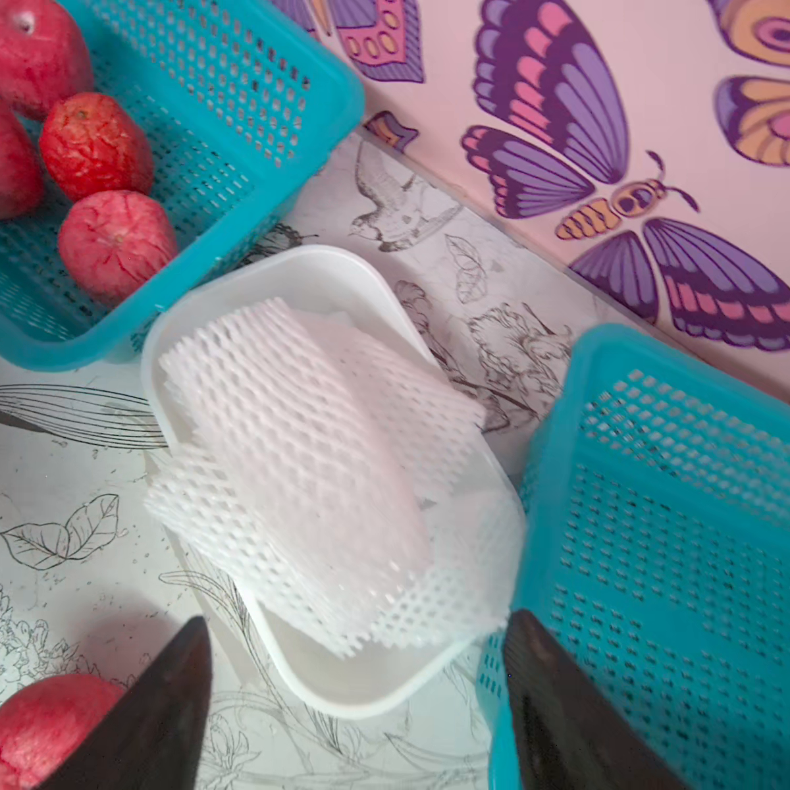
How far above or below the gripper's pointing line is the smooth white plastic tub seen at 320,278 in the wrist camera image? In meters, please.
Shift 0.012 m up to line up.
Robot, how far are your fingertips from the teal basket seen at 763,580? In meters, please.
0.430 m, roughly.
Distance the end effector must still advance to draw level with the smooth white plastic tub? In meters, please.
Around 0.249 m to go.
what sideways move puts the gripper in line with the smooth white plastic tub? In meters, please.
Maybe 0.030 m to the left.
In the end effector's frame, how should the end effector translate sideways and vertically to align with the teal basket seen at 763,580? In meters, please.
Move the gripper 0.325 m to the right and 0.203 m down.
